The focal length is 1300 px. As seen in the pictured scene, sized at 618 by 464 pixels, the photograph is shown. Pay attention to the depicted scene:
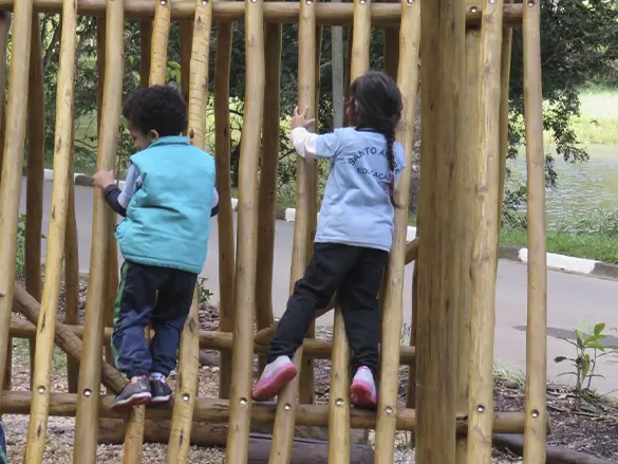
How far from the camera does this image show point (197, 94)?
4697 millimetres

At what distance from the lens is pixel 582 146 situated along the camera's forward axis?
3328cm

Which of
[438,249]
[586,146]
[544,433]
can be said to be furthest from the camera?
[586,146]

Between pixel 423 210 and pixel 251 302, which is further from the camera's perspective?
pixel 251 302

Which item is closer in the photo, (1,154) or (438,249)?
(438,249)

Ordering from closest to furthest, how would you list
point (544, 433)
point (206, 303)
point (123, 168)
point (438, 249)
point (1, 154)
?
1. point (438, 249)
2. point (544, 433)
3. point (1, 154)
4. point (206, 303)
5. point (123, 168)

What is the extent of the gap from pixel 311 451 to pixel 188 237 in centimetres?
106

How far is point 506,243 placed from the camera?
1285 cm

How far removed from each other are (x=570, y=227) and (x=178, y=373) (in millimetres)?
13085

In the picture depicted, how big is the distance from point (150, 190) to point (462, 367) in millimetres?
1243

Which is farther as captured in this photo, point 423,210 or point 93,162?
point 93,162

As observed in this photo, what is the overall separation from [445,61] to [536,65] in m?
2.64

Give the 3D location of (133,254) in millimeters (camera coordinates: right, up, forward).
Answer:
(-611, -77, 4495)

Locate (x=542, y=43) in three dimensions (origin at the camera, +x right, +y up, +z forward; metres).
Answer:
(2.69, 2.17, 15.25)

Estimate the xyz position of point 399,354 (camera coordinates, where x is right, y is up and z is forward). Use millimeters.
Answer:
(342, -463, 4924)

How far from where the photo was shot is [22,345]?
7.72 meters

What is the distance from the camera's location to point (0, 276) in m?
4.51

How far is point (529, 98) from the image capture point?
15.3 ft

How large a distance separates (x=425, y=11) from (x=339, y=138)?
2.44 meters

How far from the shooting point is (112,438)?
18.5 feet

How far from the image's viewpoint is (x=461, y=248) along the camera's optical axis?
227 cm

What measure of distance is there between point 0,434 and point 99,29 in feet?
7.71

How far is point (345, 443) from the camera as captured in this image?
4534 mm
